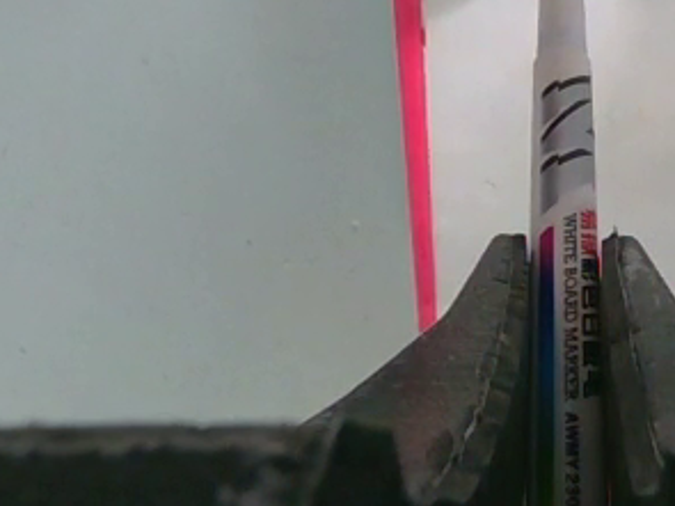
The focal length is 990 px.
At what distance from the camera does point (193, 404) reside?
36.9 centimetres

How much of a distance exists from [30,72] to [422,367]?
29.7 cm

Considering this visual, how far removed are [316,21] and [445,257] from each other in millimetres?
114

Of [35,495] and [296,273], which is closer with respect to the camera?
[35,495]

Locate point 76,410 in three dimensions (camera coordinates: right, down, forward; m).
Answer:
(-0.086, 0.053, 0.376)

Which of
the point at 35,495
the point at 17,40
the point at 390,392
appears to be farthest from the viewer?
the point at 17,40

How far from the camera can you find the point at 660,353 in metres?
0.093

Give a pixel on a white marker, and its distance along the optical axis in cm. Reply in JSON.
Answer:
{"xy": [564, 97], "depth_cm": 14.8}

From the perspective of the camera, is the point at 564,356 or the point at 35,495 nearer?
the point at 35,495

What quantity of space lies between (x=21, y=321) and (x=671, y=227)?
0.760 feet

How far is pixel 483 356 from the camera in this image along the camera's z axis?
0.315 ft

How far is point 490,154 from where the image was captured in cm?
23.1

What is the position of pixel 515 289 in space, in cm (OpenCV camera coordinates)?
(2.1, 0.4, 11.6)

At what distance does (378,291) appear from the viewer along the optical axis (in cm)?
35.2

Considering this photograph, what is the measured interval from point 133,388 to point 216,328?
35mm

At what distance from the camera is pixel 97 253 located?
36.7 cm

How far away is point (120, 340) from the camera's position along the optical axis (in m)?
0.370

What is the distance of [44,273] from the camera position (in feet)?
1.217
